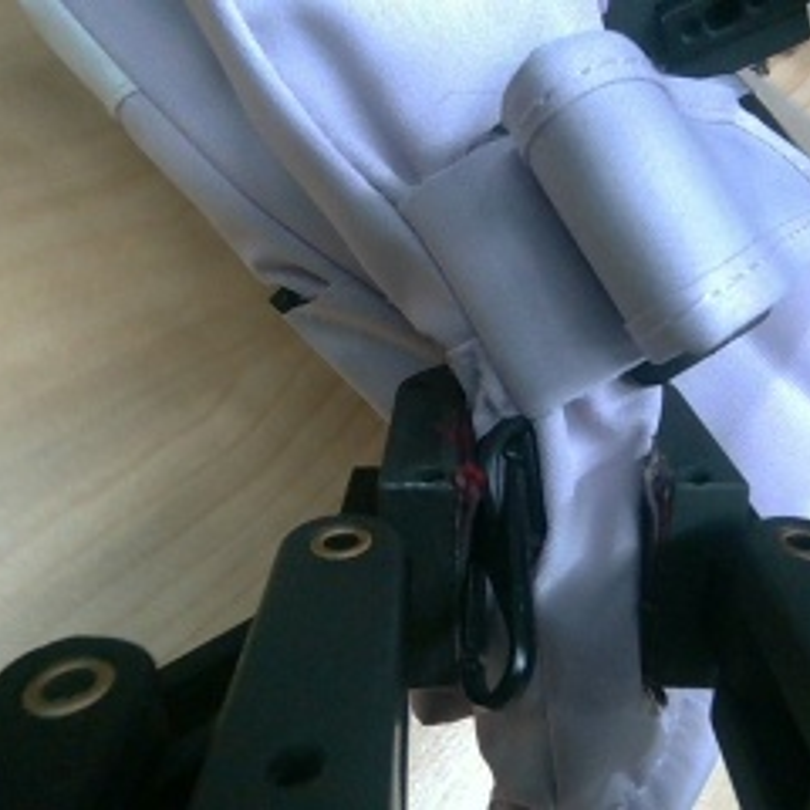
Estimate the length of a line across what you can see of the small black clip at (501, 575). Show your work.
Actual size ≈ 3.3 cm
Opposite edges: (496, 707), (509, 420)
Size in pixels = √((509 - 496)² + (707 - 420)²) = 287 px
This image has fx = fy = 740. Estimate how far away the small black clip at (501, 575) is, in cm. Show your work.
Depth = focal length · actual size / size in pixels = 740 · 3.3 / 287 = 8.5 cm
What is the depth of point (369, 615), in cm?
6.3
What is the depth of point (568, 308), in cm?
8.2
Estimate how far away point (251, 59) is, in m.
0.088
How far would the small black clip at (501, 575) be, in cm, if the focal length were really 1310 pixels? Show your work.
Depth = focal length · actual size / size in pixels = 1310 · 3.3 / 287 = 15.1 cm
